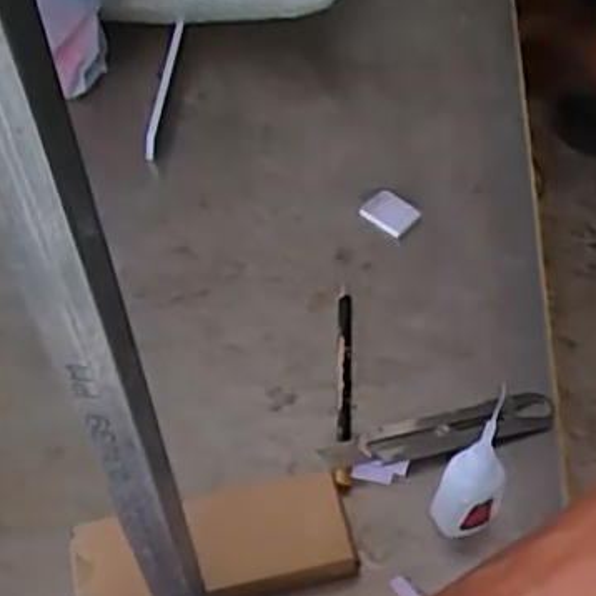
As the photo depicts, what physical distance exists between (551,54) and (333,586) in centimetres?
133.7

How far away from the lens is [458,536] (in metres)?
0.554

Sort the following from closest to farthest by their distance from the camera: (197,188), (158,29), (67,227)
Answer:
(67,227) < (197,188) < (158,29)

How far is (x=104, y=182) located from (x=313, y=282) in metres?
0.188

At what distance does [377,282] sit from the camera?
2.216 feet

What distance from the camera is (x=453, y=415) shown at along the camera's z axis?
1.967ft

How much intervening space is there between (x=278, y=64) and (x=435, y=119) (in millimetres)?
139

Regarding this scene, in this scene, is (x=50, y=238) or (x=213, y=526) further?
(x=213, y=526)

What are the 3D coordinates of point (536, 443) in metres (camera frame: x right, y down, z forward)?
(0.154, 0.094, 0.593)

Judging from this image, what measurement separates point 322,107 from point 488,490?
0.378 metres

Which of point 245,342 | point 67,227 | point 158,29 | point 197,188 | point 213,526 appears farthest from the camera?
point 158,29

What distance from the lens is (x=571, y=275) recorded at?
1642 mm

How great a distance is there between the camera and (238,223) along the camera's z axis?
2.328 ft

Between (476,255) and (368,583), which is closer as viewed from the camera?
(368,583)

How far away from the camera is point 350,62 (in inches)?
31.77

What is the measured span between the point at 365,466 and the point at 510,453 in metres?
0.095

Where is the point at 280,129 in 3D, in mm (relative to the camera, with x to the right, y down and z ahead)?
(-14, -135, 766)

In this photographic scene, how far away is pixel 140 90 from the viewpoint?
78.7 centimetres

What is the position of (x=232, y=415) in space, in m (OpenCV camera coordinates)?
(-0.043, 0.077, 0.616)

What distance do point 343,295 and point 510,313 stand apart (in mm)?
117

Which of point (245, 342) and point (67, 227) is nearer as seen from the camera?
point (67, 227)

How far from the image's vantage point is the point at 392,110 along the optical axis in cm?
78.0

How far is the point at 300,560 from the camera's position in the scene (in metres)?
0.524
